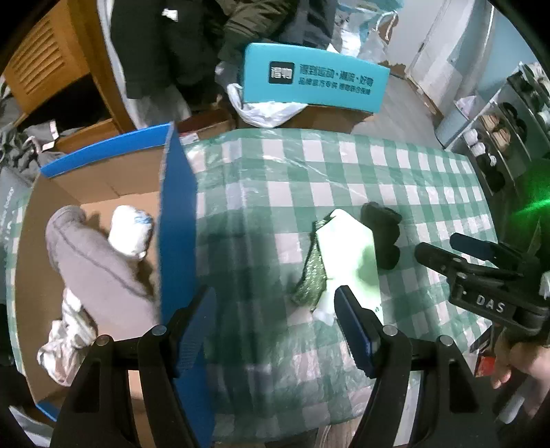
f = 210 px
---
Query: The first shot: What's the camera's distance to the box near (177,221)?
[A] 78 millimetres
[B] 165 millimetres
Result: [B]
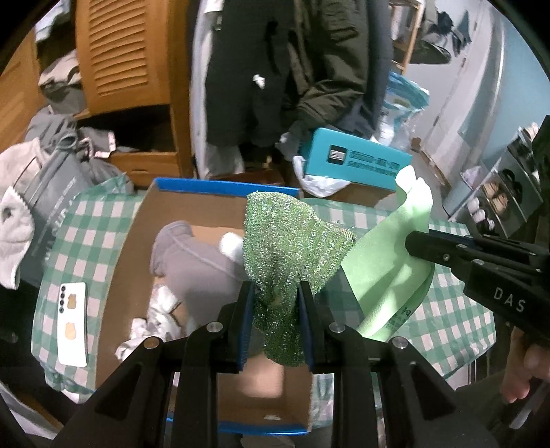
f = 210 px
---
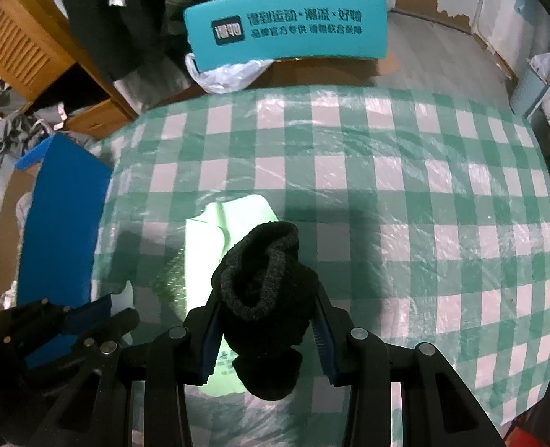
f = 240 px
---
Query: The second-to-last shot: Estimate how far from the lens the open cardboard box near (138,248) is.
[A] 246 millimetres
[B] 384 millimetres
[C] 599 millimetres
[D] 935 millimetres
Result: [A]
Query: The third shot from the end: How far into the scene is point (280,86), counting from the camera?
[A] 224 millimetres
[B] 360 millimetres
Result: [B]
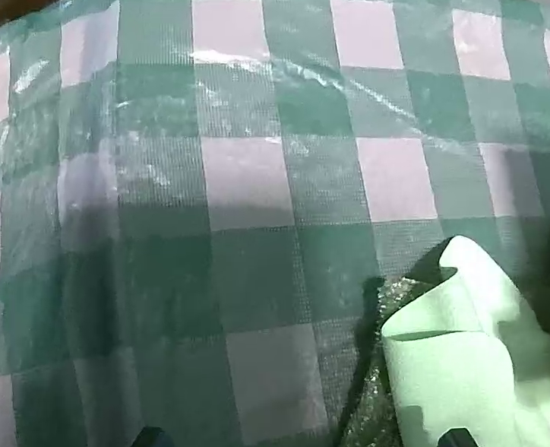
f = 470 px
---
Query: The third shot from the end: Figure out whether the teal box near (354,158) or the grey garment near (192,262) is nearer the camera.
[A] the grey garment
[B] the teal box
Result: [A]
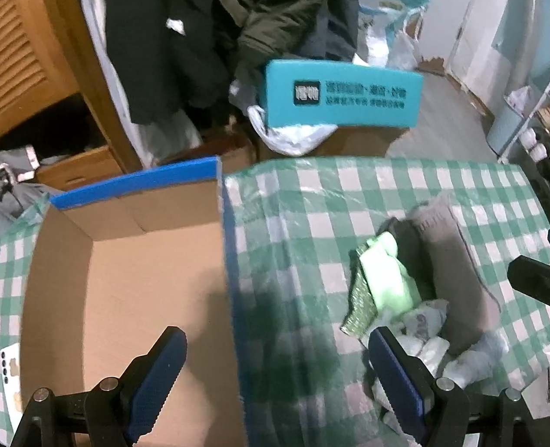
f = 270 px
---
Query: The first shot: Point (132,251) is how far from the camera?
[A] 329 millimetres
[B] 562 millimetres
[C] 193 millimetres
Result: [C]
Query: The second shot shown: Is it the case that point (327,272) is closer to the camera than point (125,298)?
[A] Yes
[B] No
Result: [A]
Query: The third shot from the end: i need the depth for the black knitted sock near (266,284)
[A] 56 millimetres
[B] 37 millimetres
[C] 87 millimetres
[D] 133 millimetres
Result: [C]
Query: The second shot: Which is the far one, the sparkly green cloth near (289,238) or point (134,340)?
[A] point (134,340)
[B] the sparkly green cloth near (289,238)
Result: [A]
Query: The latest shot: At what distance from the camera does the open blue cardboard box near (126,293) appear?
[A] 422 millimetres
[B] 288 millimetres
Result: [B]
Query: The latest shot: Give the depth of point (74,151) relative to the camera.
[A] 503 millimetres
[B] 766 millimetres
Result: [B]
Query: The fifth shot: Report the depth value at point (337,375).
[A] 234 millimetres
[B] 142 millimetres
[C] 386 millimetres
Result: [A]
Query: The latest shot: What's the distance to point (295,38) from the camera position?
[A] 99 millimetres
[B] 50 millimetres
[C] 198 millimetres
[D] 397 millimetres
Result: [D]
